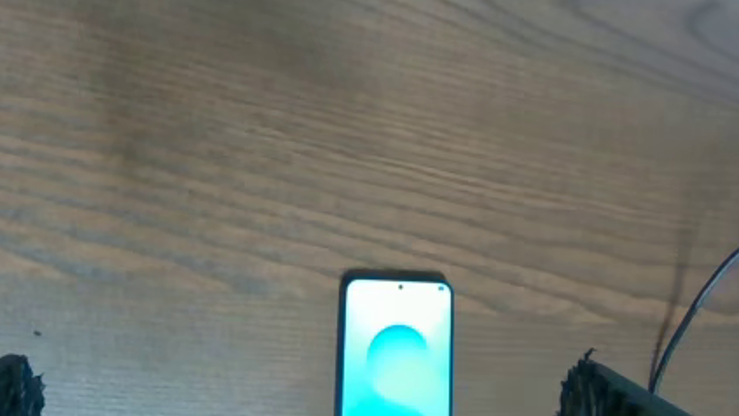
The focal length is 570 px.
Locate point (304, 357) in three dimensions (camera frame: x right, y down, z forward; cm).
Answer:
(-3.9, 8.8, 33.7)

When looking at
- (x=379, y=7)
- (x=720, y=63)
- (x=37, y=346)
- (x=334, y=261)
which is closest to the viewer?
(x=37, y=346)

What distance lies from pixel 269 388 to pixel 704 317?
0.364 meters

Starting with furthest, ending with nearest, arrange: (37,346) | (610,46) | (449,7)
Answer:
(610,46) > (449,7) > (37,346)

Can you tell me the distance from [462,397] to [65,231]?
0.264m

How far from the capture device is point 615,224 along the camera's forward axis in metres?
0.457

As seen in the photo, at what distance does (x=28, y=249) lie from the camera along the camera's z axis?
0.276 m

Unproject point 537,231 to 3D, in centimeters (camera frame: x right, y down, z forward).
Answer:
(11.8, 1.7, 42.3)

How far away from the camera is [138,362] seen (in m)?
0.295

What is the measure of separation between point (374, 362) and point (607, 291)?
0.659 ft

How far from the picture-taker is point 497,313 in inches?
15.75

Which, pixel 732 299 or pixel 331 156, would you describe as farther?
pixel 732 299

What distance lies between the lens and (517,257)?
41.3cm

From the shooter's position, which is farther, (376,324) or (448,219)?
(448,219)

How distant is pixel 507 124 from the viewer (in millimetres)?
422

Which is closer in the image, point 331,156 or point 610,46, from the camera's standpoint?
point 331,156

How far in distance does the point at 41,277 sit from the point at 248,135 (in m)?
0.139

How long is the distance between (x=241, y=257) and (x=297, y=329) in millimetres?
54

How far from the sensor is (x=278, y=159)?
34.2 centimetres

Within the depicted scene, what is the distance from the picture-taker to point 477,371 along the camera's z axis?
0.389 metres

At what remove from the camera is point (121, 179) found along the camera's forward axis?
0.300 m

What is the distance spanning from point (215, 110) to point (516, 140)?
0.219 metres

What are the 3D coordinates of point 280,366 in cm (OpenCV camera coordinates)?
(-5.3, 9.2, 33.0)
